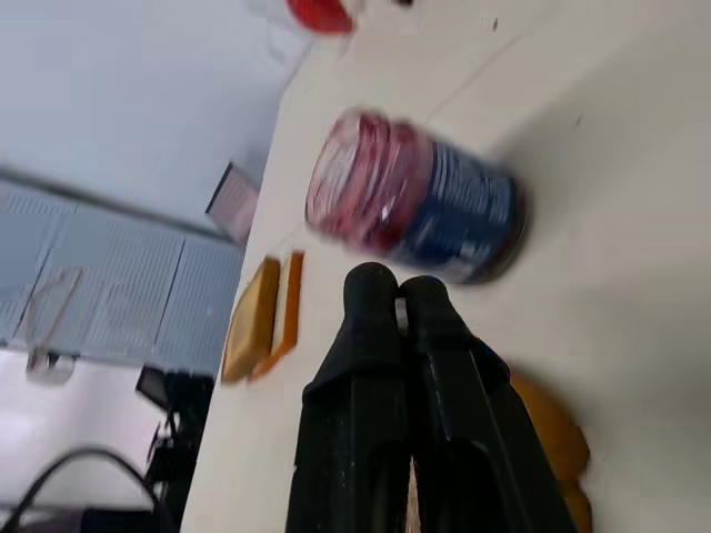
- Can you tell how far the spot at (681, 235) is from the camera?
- roughly 124 mm
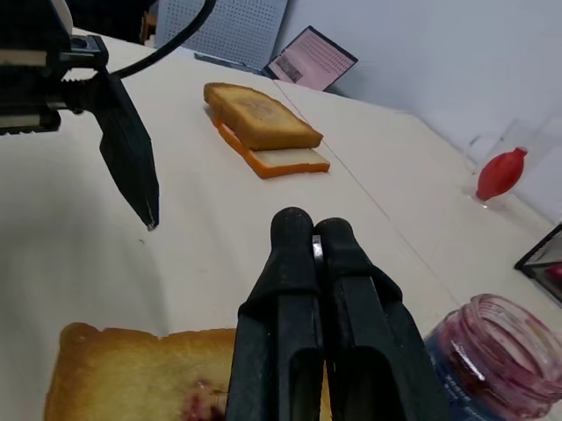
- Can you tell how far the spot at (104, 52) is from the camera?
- roughly 140 mm
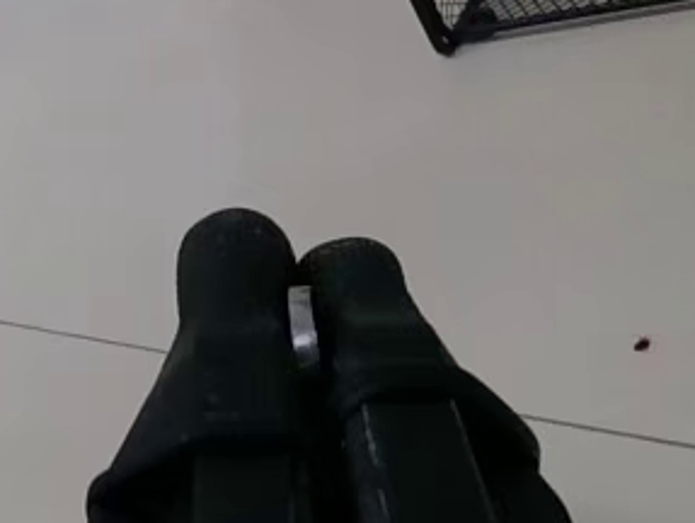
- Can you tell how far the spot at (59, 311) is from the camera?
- roughly 360 mm
